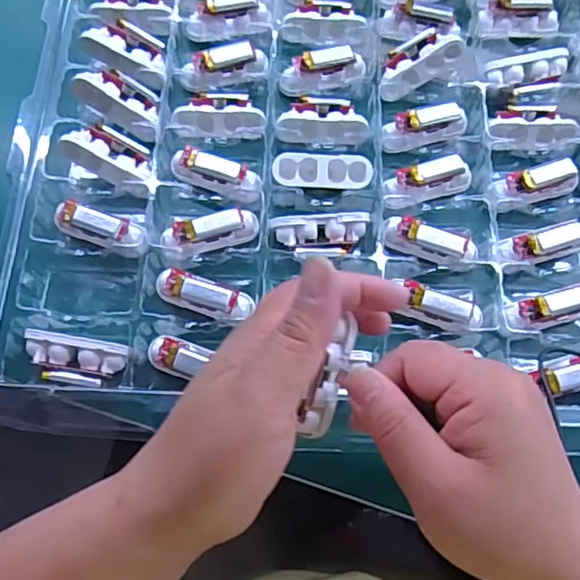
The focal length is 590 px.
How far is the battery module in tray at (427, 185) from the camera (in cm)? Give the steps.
Opposite edges: (382, 194), (470, 170)
True span ≈ 5.9 cm
Apparent span = √((470 - 382)² + (194 - 170)²) = 91 px
Depth = focal length · true span / apparent span = 590 · 5.9 / 91 = 38.3 cm
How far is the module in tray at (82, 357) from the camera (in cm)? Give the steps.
Opposite edges: (24, 347), (127, 365)
True span ≈ 6.1 cm
Apparent span = √((127 - 24)² + (365 - 347)²) = 105 px
Depth = focal length · true span / apparent span = 590 · 6.1 / 105 = 34.3 cm
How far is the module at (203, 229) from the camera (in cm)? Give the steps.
Opposite edges: (160, 244), (259, 223)
True span ≈ 6.4 cm
Apparent span = √((259 - 160)² + (244 - 223)²) = 101 px
Depth = focal length · true span / apparent span = 590 · 6.4 / 101 = 37.4 cm
